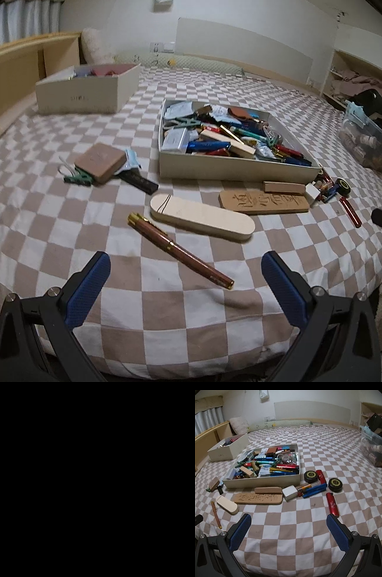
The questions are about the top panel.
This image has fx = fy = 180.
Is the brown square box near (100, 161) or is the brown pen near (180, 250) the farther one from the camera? the brown square box
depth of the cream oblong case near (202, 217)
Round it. 8 inches
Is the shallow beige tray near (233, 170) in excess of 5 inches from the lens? yep
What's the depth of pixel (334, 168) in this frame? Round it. 16 inches
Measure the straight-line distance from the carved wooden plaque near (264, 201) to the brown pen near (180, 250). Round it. 6 inches
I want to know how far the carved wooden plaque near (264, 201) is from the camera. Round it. 10 inches
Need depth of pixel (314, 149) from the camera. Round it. 18 inches
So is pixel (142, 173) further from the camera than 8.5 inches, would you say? yep
